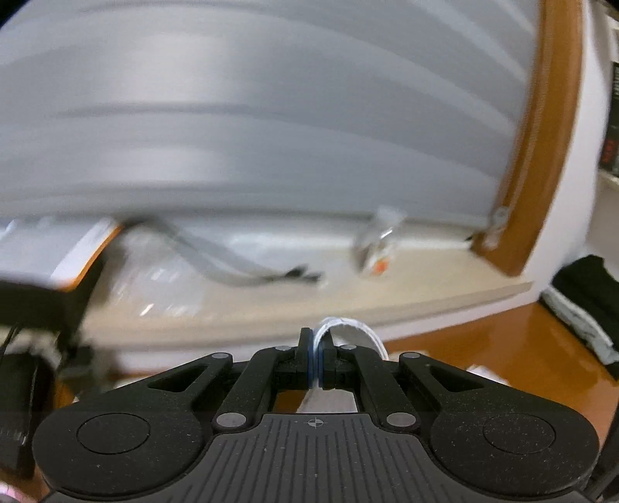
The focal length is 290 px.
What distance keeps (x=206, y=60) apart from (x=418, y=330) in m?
0.490

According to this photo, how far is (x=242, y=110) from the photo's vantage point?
0.264 metres

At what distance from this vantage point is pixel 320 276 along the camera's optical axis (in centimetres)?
33.6

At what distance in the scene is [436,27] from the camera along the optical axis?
27.0 centimetres

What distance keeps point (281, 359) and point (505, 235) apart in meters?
0.552

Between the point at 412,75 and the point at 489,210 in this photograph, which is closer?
the point at 412,75

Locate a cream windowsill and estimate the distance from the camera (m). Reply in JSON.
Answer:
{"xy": [271, 301], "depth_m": 0.277}

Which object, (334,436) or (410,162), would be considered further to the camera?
(410,162)

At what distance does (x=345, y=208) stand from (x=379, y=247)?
6.5 centimetres

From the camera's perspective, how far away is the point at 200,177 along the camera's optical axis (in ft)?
0.914

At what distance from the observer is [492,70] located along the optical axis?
13.00 inches

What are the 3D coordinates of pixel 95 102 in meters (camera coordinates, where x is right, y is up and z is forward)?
(-0.226, 0.163, 0.195)

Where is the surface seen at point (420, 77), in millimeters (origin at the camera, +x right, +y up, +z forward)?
(134, 242, 308)

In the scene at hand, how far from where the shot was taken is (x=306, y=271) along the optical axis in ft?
1.099

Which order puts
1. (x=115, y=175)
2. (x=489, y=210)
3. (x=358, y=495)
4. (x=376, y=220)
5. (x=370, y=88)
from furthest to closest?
(x=489, y=210)
(x=376, y=220)
(x=370, y=88)
(x=115, y=175)
(x=358, y=495)

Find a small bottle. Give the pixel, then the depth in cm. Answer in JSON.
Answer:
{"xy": [377, 247], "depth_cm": 36.1}

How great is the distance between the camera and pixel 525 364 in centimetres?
43.8

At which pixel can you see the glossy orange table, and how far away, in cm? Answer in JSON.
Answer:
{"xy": [503, 340], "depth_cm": 49.5}

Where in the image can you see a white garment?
(350, 329)

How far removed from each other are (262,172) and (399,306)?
21.8 cm

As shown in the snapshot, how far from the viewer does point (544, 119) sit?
366 millimetres
